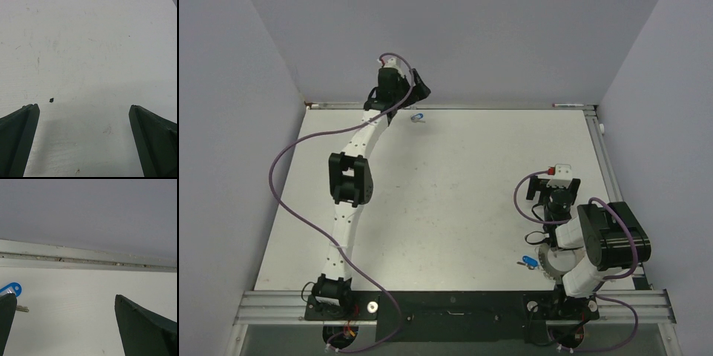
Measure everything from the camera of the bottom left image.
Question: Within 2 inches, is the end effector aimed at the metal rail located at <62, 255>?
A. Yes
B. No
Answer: B

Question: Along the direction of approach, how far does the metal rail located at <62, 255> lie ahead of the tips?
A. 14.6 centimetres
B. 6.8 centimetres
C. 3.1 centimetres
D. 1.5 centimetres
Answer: A

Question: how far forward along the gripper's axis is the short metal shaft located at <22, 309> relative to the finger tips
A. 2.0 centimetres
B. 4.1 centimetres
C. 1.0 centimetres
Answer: B

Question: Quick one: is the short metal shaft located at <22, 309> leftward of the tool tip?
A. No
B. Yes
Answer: B

